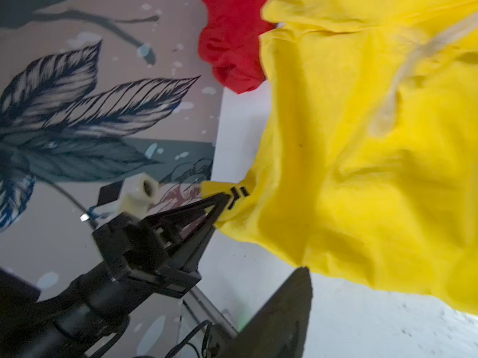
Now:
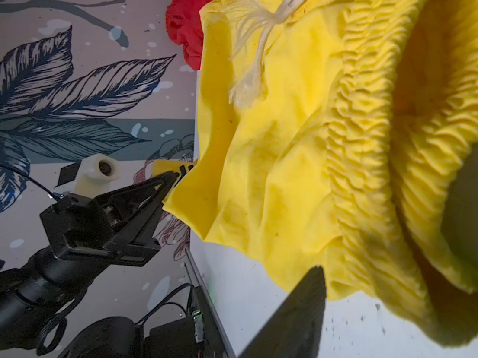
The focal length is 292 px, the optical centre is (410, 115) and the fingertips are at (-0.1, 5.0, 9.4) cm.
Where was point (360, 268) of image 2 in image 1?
out of view
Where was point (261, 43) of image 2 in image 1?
[399, 74]
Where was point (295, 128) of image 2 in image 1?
[455, 156]
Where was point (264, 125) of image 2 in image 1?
[385, 154]
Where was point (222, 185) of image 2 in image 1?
[319, 212]
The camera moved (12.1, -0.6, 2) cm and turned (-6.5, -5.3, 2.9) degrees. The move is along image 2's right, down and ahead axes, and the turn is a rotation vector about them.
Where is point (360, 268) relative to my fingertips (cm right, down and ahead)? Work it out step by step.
Match in image 1: out of view, so can't triangulate
Estimated depth ~ 8.9 cm
Right of the camera ~ -1.5 cm
Down from the camera ~ 4.4 cm
Offset = (right, down, depth) - fingertips = (-1.5, 4.4, 8.9) - (-0.1, 5.0, 9.4) = (-1.4, -0.6, -0.5) cm
Would closing now pinch that exact spot? yes
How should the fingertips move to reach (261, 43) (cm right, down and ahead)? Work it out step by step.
Match in image 1: (399, 74)
Lens distortion: small
Corrected for the turn = (399, 74) rotated by (6.5, 5.3, -2.9) degrees = (423, 39)
Parallax in x = 423 - 261 = 162 px
Pixels from centre = 423 - 410 = 13 px
Depth = (focal length * move right - pixels from centre * move ahead) / parallax = (292 * 12.1 - 13 * 2) / 162 = (3533.2 - 26) / 162 = 3507.2 / 162 = 21.6 cm
Right of the camera ~ -11.1 cm
Down from the camera ~ -5.0 cm
Offset = (right, down, depth) - fingertips = (-11.1, -5.0, 21.6) - (-0.1, 5.0, 9.4) = (-11.0, -10.0, 12.2) cm
Would closing now pinch that exact spot? no
